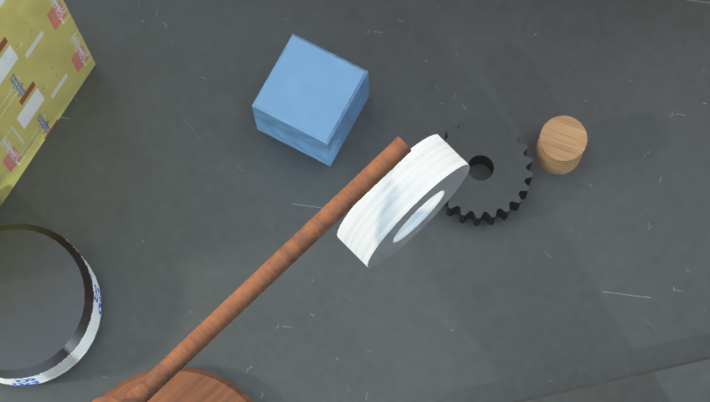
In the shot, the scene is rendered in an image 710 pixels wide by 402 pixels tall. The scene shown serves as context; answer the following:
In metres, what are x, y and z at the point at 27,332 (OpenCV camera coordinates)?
(-0.175, 0.070, 0.882)

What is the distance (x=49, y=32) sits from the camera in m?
0.86

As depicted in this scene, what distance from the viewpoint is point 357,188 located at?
26.79 inches

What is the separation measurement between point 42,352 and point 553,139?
301 millimetres

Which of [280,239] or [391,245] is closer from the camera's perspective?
[391,245]

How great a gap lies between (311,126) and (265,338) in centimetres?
12.1

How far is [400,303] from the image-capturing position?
0.92 meters

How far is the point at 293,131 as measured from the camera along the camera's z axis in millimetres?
906

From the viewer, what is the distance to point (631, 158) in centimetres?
93.8

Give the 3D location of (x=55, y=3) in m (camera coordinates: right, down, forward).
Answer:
(-0.154, -0.101, 0.851)

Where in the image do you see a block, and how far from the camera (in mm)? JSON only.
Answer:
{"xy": [311, 100], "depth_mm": 900}

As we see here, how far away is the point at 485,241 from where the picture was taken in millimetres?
927

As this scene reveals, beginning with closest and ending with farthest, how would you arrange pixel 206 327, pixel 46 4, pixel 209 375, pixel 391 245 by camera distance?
1. pixel 206 327
2. pixel 391 245
3. pixel 46 4
4. pixel 209 375

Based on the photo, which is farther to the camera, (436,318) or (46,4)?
(436,318)

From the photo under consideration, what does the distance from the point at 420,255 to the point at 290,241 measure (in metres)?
0.25

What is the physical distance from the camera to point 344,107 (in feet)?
2.95

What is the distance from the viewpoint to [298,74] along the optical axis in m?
0.90

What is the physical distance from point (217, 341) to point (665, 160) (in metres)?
0.27
